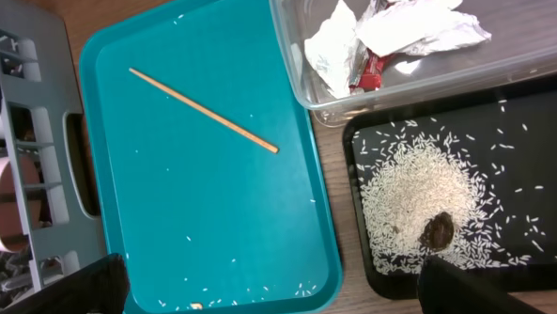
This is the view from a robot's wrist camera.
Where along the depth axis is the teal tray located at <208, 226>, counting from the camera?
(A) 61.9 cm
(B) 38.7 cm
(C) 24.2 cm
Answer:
B
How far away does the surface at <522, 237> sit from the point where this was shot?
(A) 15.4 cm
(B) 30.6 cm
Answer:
B
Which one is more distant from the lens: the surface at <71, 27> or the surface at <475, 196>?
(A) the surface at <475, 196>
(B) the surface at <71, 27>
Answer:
B
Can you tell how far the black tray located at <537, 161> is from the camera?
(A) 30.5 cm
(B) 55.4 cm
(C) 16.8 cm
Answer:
A
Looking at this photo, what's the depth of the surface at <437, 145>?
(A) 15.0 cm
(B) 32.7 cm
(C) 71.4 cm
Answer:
B
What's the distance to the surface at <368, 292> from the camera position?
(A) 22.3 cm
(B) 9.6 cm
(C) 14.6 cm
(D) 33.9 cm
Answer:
D
